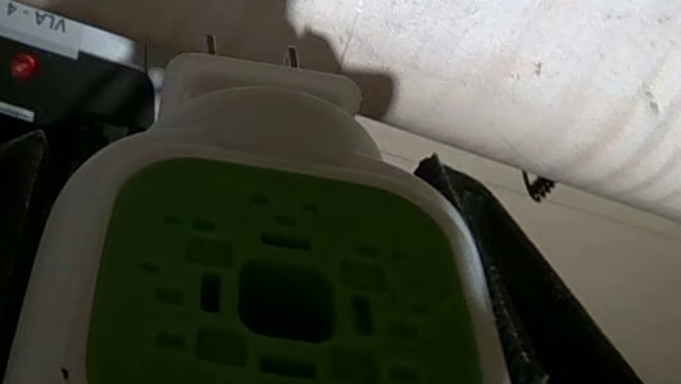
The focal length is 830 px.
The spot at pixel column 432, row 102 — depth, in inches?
12.9 in.
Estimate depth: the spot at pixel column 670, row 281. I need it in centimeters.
123.1 cm.
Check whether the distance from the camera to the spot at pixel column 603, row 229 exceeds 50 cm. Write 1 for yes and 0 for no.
1
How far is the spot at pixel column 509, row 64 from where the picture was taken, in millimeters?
327 mm.
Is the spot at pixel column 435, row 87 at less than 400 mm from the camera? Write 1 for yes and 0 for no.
1
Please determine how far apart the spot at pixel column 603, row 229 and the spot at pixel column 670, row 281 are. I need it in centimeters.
12.1 cm.
